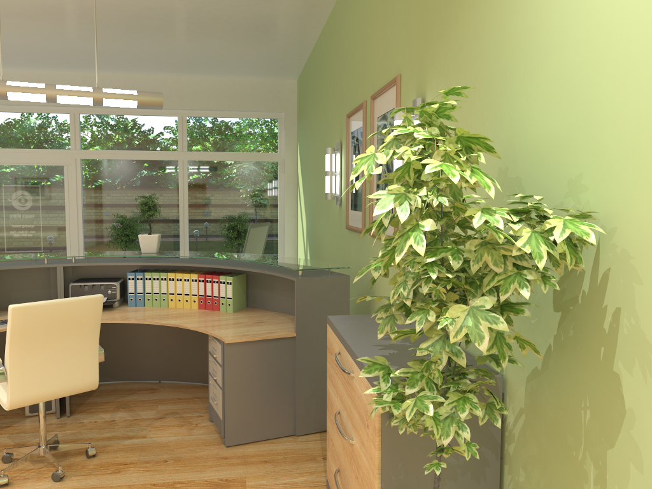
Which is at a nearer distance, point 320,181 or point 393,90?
point 393,90

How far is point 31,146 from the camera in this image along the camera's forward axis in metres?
8.78

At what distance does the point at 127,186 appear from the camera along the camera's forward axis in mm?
9044

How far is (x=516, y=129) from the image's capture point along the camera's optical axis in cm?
194

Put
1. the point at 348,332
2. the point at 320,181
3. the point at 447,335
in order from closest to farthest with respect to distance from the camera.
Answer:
the point at 447,335 → the point at 348,332 → the point at 320,181

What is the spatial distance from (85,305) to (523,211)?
8.47 feet

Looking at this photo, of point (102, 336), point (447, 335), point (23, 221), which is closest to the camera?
point (447, 335)

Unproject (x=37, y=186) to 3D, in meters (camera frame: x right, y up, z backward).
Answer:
(-4.52, 0.90, -8.84)

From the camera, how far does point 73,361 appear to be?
3231 millimetres

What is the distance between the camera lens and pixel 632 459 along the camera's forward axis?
1.38 m

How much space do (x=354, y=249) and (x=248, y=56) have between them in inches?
163

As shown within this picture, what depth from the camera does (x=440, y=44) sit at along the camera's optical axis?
266 centimetres

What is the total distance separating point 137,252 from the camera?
4808 mm

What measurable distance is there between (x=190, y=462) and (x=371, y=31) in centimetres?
313

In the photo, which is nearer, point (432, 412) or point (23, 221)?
point (432, 412)

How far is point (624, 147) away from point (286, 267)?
267cm

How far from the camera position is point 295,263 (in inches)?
160

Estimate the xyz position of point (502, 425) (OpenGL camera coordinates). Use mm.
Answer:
(644, -663, -2067)

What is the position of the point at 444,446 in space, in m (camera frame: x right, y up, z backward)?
(0.35, -0.61, -1.69)

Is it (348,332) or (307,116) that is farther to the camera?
(307,116)

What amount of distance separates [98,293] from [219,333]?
4.67 feet

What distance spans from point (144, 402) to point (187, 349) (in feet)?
1.95

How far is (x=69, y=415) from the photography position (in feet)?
13.5
